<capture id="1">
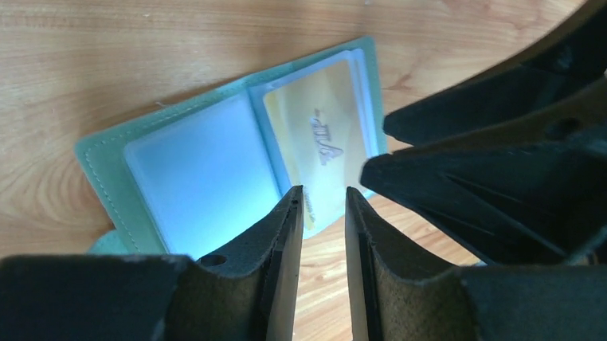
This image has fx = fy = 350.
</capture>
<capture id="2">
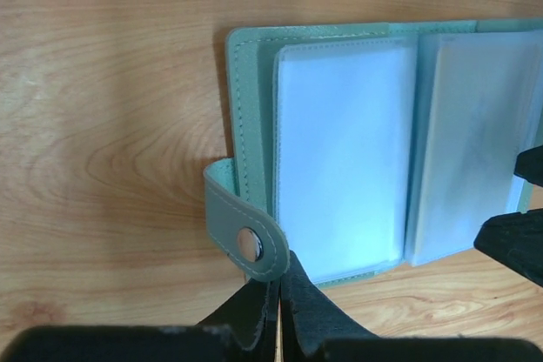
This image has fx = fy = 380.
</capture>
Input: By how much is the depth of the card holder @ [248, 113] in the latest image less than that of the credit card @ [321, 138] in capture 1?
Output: 64 millimeters
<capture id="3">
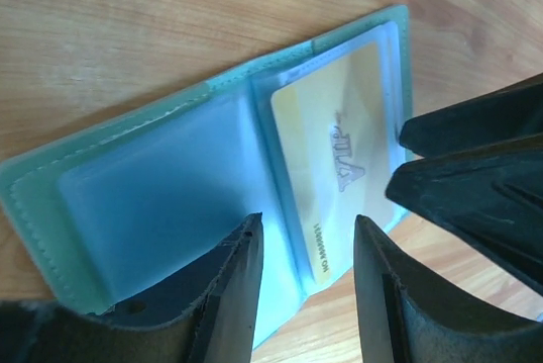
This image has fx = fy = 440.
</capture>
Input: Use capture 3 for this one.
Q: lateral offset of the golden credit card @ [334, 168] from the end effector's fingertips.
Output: 10 millimeters right
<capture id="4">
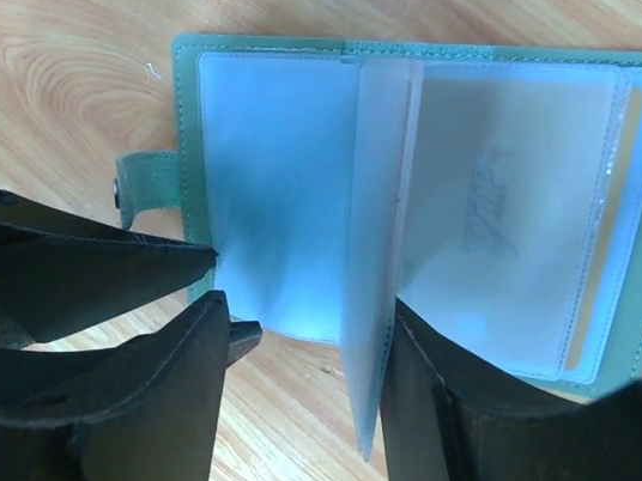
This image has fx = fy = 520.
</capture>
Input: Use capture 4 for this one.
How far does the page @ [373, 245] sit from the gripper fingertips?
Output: 33 millimeters
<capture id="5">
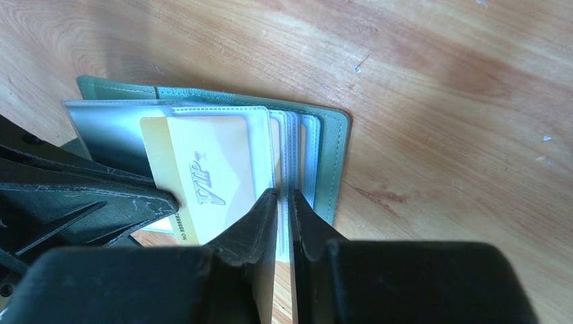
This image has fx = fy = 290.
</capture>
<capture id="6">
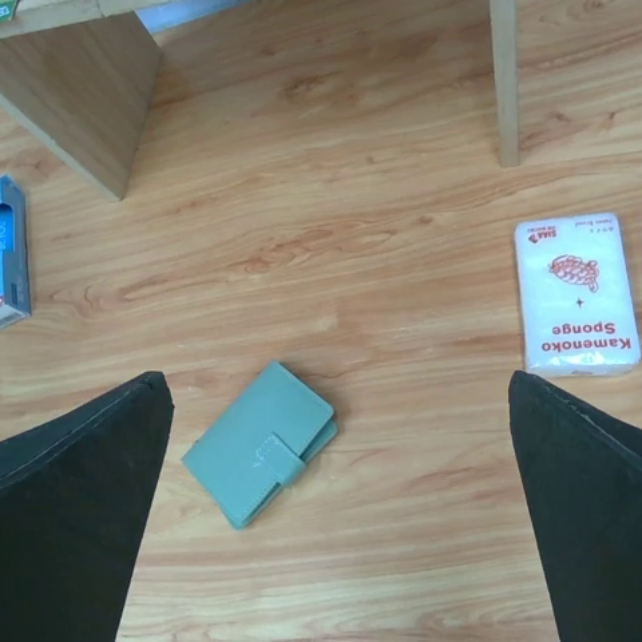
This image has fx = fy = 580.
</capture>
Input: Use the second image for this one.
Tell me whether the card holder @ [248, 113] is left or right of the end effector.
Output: left
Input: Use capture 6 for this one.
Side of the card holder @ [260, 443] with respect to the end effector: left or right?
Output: left
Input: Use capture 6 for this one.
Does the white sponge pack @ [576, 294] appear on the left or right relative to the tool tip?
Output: right
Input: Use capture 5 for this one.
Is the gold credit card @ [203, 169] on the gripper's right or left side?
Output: left
